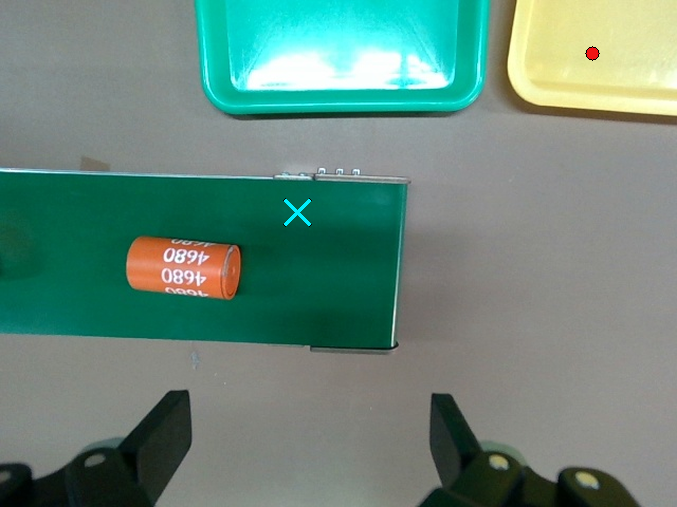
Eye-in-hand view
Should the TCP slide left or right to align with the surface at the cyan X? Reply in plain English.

From what I can see, left.

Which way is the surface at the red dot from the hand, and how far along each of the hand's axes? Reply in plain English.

Estimate: 24.3 centimeters to the right, 22.0 centimeters up and 23.3 centimeters forward.

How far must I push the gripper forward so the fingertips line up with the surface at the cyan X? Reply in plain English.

That'd be 19.2 centimeters.

